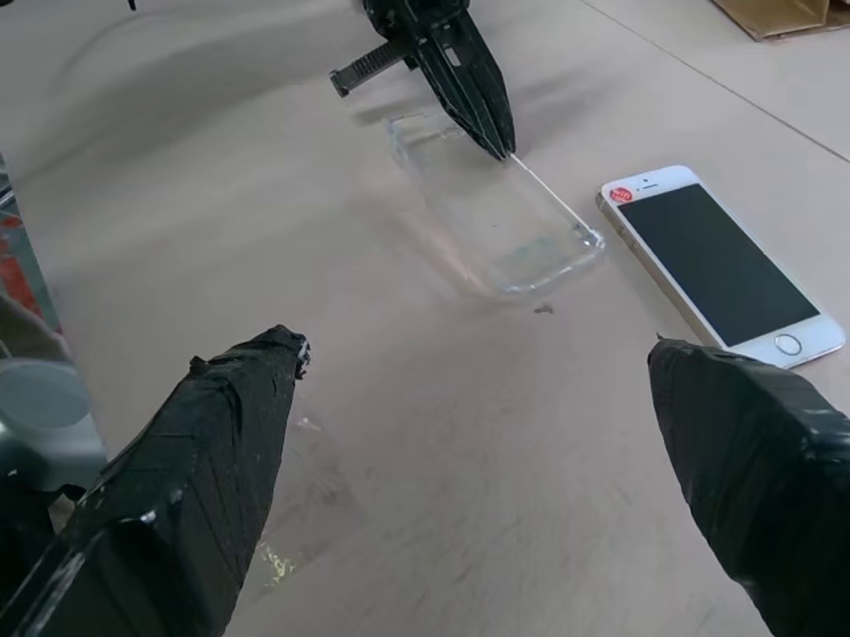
In standard image coordinates, is the x value of the white smartphone at (736, 297) greater than half the image width? yes
After a left-right flip of the picture, where would the home button at (789, 345) sit relative to the small red sticker at (620, 195): right or left? left
Which side edge of the image does the home button at (789, 345) manage to be nearer to than the small red sticker at (620, 195), right or left? right
If the camera pans right, will the white smartphone at (736, 297) drift toward the middle of the frame? yes
